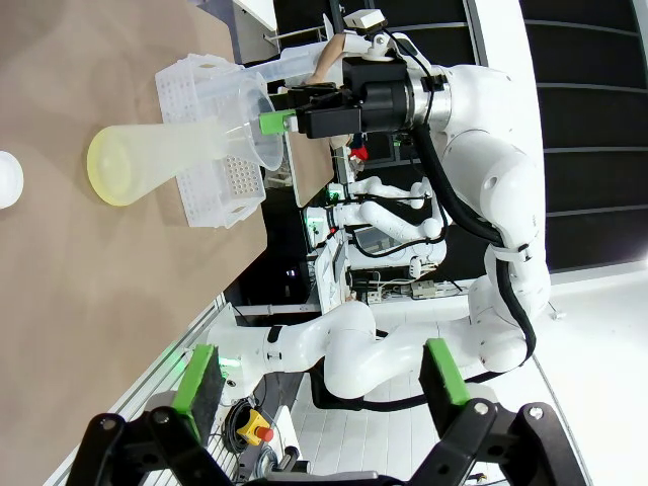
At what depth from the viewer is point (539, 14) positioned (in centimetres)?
341.4

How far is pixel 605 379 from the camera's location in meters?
2.485

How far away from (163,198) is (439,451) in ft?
1.755

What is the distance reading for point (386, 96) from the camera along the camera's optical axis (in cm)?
38.0

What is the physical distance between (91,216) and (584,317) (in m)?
4.572

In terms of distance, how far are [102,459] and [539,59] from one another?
16.685 feet

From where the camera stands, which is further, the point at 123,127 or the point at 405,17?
the point at 405,17

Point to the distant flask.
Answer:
(153, 161)

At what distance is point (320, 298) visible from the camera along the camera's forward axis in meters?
1.918

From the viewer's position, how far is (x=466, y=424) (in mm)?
92

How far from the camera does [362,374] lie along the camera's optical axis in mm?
670

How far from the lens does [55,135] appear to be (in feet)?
1.022

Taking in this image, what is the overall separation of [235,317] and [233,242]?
12.29 inches

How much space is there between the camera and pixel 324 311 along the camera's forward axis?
196.8 cm

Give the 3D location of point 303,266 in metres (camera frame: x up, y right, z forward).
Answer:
(-0.130, -0.152, 2.793)

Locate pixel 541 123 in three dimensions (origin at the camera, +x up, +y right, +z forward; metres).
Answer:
(1.584, 2.725, 3.839)

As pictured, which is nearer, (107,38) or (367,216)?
(107,38)

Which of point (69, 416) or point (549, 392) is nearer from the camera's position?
point (69, 416)
